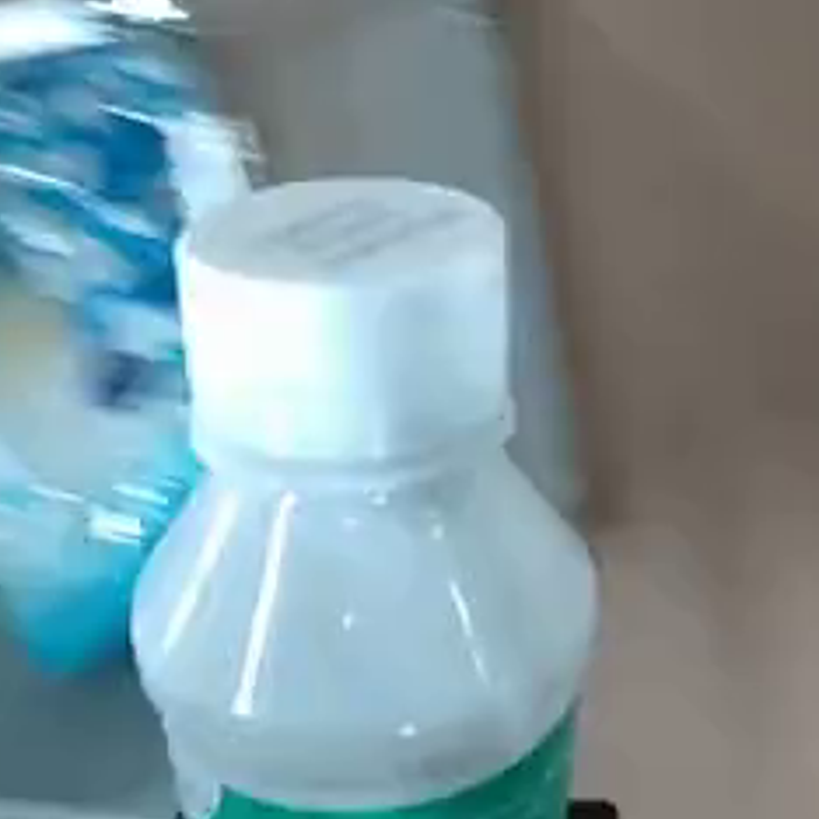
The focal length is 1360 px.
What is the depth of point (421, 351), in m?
0.110
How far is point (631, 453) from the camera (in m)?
0.325
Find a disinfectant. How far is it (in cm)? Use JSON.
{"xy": [358, 673], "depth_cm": 11.3}
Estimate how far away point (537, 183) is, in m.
0.302
